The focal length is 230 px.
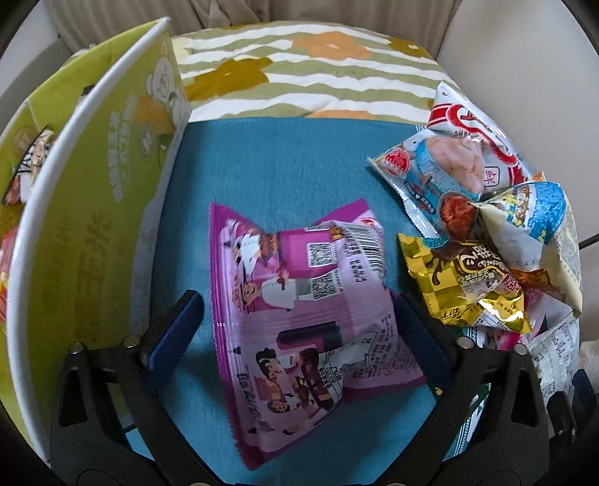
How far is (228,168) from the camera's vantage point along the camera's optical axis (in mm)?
192

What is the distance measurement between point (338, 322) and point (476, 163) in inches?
5.35

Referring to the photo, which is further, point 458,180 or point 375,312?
point 458,180

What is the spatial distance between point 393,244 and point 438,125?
0.331 ft

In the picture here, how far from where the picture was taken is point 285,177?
0.617ft

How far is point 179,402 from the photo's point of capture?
0.119 m

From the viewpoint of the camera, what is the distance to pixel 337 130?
8.22 inches

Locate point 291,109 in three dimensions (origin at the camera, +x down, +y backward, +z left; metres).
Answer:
(-0.275, -0.473, 0.019)

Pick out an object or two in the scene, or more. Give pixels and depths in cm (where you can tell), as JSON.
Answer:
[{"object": "green cardboard box", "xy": [94, 187]}, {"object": "red-and-blue shrimp bag", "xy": [442, 176], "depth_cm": 13.7}, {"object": "gold wrapper", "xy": [464, 284], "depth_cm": 11.3}, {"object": "purple snack packet", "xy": [300, 299]}, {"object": "cream-and-blue bag", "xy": [532, 217]}]

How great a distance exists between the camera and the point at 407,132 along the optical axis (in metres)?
0.208

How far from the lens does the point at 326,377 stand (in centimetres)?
8.4

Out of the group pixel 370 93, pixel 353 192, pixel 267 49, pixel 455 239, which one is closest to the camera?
pixel 455 239

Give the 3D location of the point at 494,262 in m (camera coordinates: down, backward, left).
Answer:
(0.020, -0.108, -0.126)

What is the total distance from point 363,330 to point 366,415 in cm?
9.6

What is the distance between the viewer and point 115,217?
4.21 inches

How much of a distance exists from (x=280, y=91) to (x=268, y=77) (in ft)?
0.267

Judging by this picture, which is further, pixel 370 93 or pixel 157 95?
pixel 370 93

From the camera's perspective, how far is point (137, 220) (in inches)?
5.28
